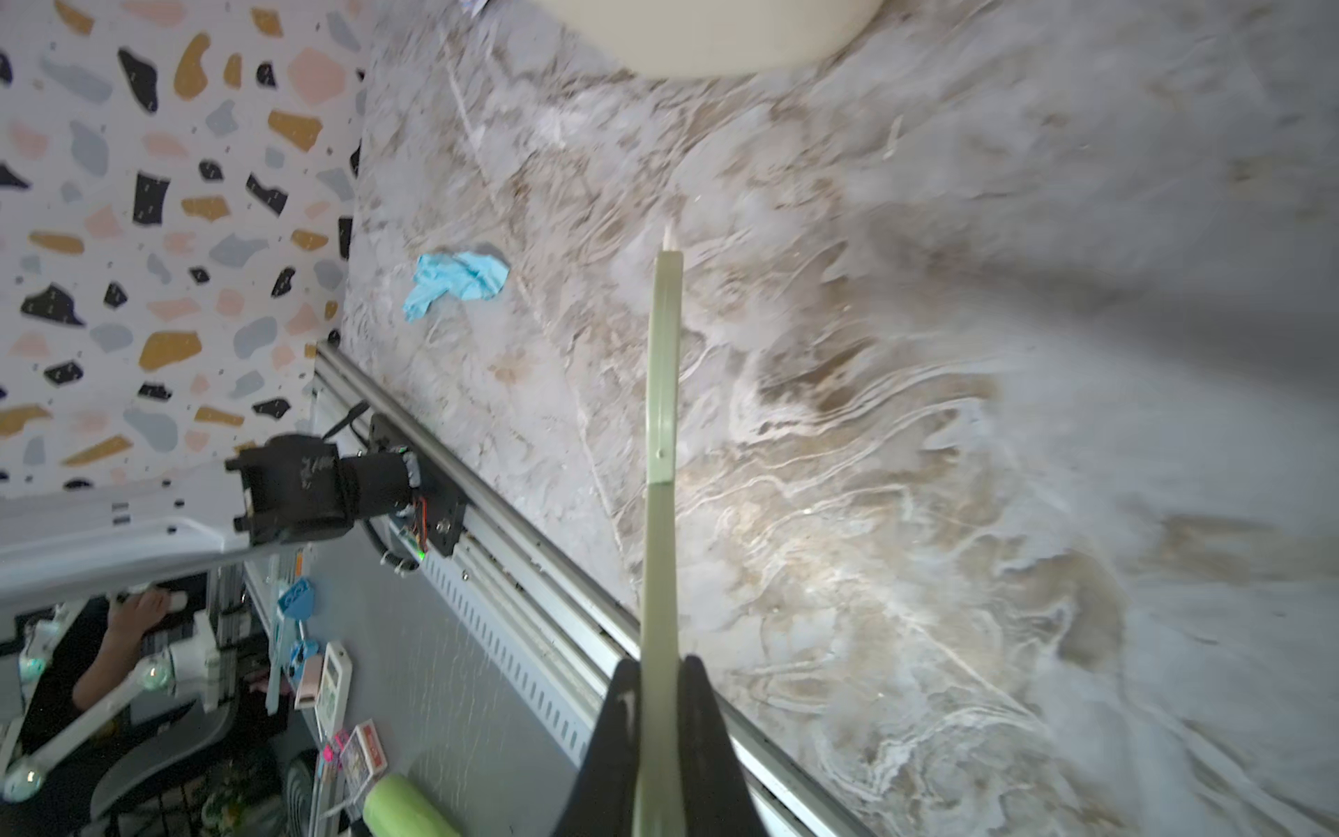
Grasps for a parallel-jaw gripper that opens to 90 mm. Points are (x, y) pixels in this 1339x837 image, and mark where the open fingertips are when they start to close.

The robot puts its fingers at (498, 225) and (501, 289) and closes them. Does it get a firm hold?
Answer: No

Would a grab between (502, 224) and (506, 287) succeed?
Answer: No

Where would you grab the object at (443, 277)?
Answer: [[449, 246], [452, 303]]

